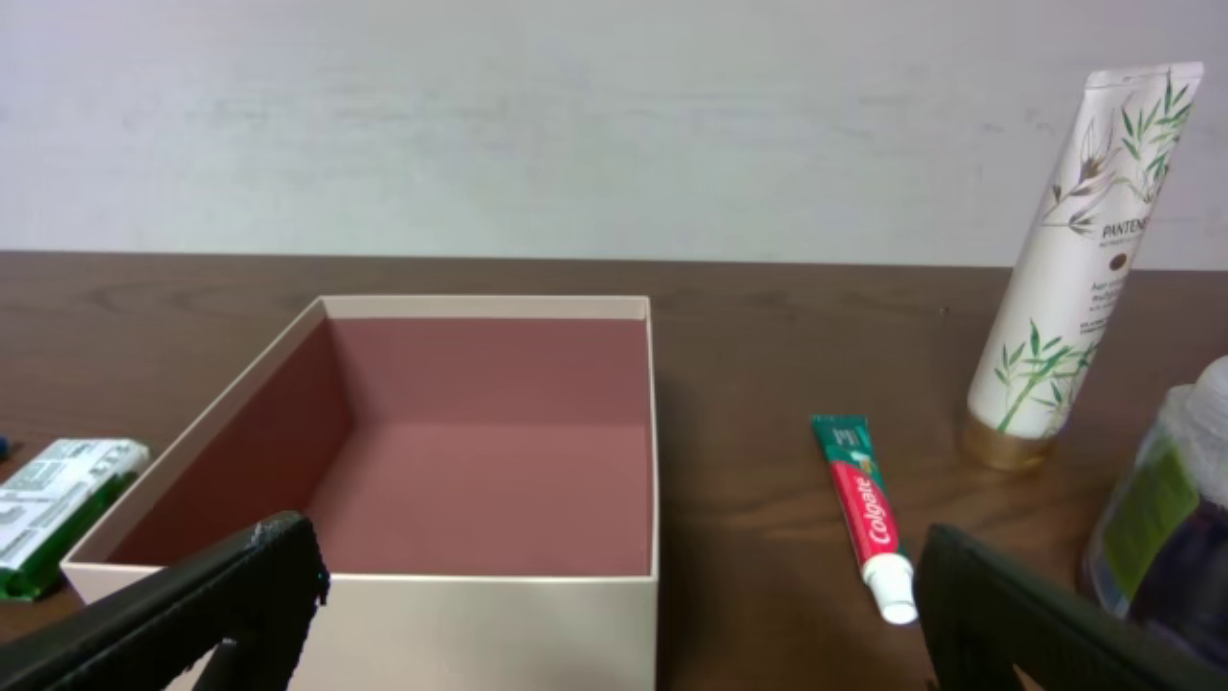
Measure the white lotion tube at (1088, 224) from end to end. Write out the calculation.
Physical size ≈ 20.8 cm
Edge pixels: (997, 465), (1149, 68)
Size in pixels = sqrt((1149 - 997)^2 + (465 - 68)^2) = 425 px
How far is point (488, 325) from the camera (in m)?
0.353
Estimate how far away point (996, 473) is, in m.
0.353
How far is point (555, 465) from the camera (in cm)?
36.2
